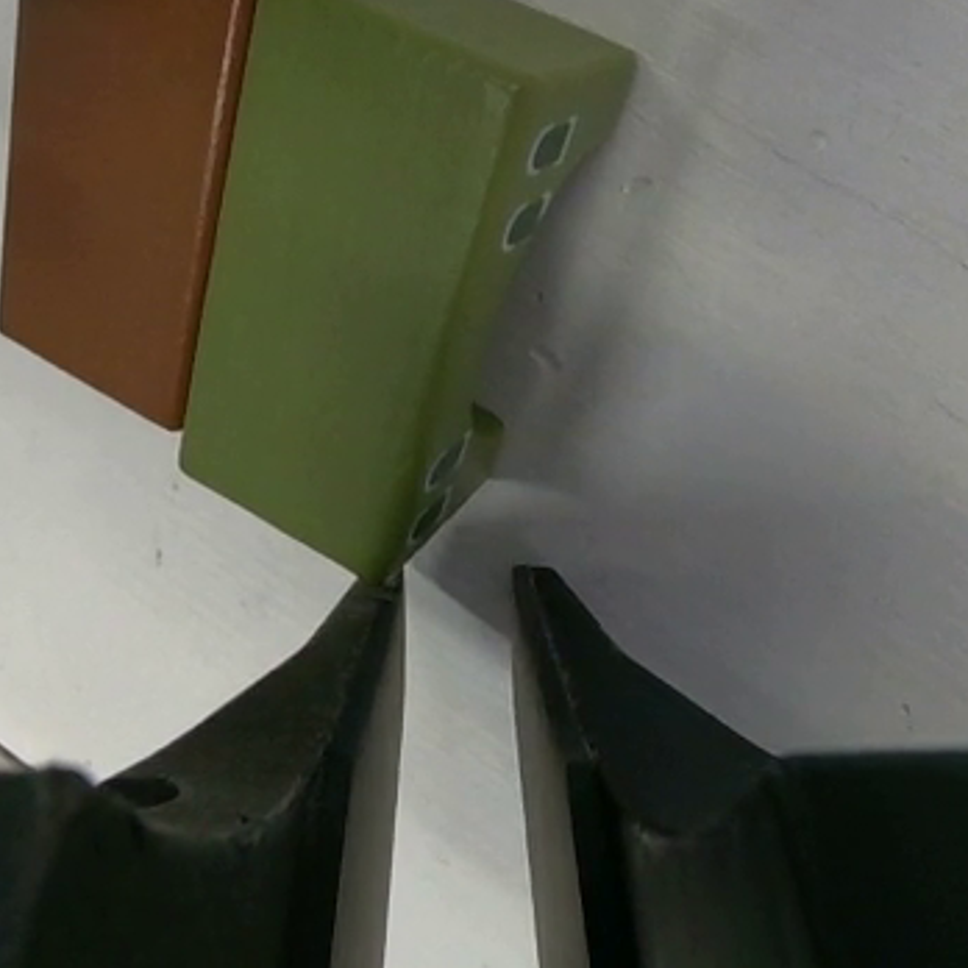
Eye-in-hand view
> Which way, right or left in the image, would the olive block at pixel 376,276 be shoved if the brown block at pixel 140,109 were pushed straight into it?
right
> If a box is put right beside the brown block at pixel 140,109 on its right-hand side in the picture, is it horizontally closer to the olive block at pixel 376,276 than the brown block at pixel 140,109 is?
yes
